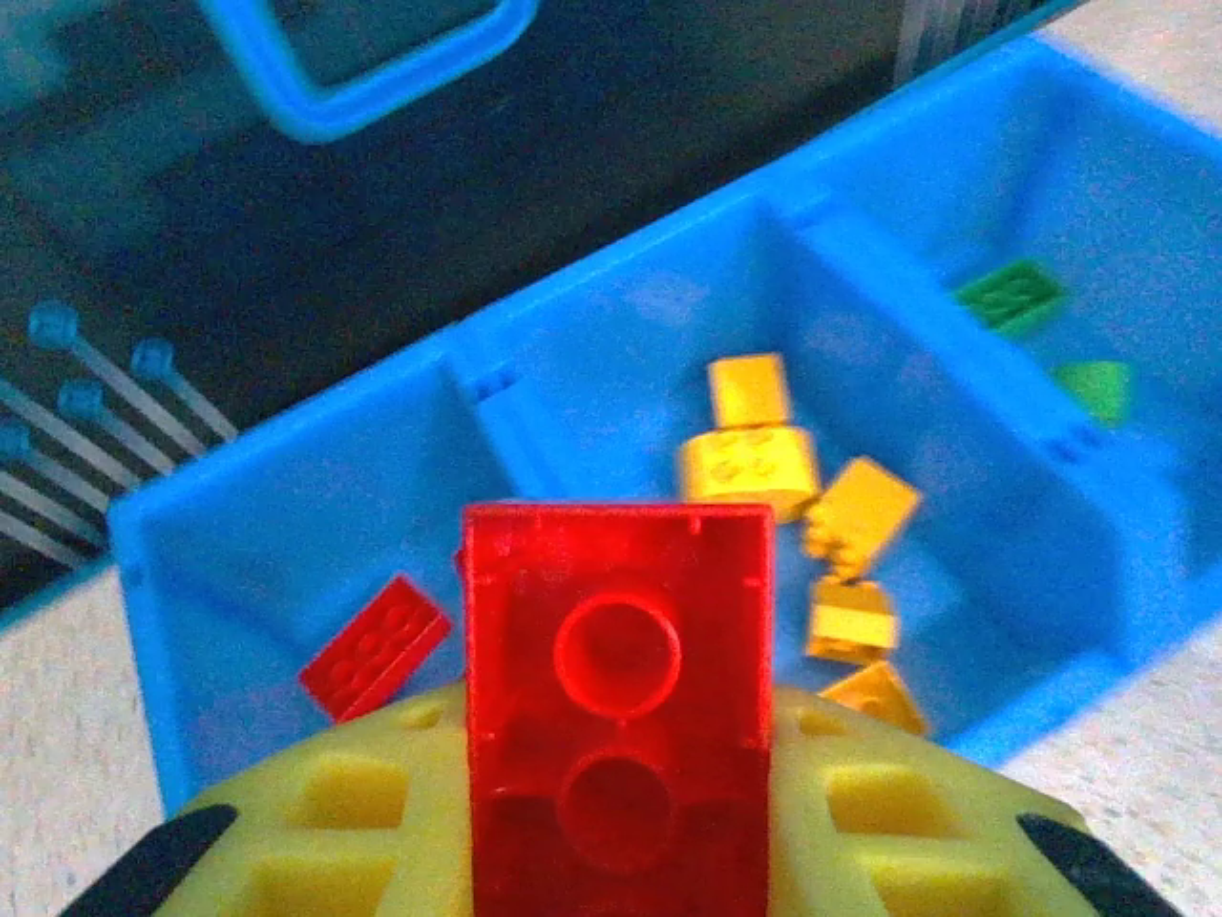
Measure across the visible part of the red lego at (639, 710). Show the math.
Real size: about 3.2 cm
Endpoints: (468, 710), (770, 710)
Size in pixels = 770 - 468 = 302 px
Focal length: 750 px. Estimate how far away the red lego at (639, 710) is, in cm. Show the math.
Depth = focal length * real size / size in pixels = 750 * 3.2 / 302 = 7.9 cm
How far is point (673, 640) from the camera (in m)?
0.075
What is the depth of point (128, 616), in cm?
26.0
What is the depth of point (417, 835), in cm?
6.3
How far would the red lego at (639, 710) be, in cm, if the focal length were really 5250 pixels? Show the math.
Depth = focal length * real size / size in pixels = 5250 * 3.2 / 302 = 55.6 cm
